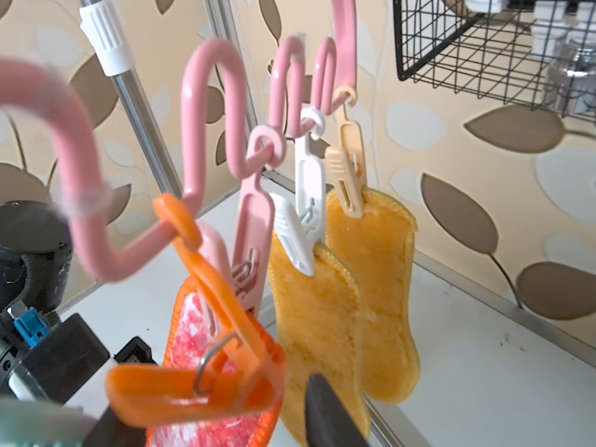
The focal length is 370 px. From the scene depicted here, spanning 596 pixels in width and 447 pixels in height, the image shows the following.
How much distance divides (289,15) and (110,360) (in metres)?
0.504

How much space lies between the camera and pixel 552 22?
7.01 inches

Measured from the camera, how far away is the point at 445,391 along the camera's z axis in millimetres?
448

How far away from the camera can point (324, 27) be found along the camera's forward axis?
0.493m

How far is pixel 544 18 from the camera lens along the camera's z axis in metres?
0.197

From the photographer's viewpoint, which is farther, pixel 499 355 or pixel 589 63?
pixel 499 355

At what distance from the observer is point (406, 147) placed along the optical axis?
502mm

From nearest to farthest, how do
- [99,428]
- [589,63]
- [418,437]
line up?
[99,428]
[589,63]
[418,437]

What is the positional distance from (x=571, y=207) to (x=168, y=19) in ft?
1.922

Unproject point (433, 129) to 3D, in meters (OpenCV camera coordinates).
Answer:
(0.149, -0.104, 0.462)

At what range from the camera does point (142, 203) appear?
68.9 centimetres

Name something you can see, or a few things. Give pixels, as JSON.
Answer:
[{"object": "empty orange clip", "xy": [193, 392]}]

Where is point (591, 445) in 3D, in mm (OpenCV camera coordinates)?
(250, 180, 406)

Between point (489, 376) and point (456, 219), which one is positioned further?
point (456, 219)

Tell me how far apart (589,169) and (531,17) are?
215 millimetres

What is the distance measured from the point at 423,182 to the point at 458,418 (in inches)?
9.61

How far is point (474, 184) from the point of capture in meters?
0.461

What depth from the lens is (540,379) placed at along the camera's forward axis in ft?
1.470
